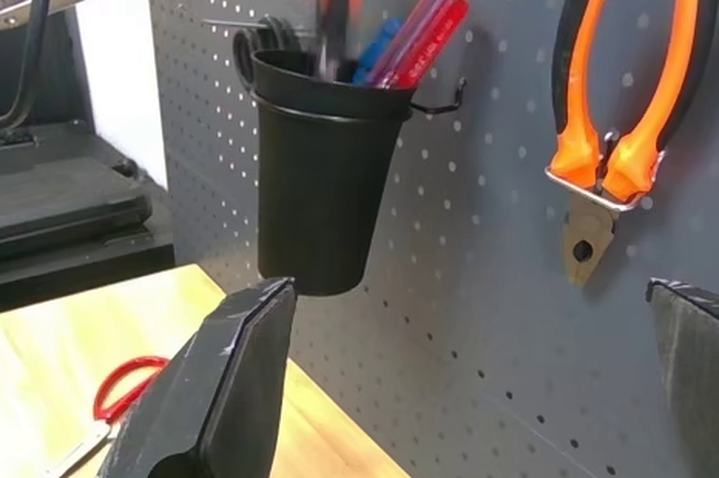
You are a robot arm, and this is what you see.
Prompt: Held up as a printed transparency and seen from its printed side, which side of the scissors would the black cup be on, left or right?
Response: right

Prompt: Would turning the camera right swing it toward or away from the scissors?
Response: away from

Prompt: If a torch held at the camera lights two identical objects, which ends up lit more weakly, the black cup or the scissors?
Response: the scissors

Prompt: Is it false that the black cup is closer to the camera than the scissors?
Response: no

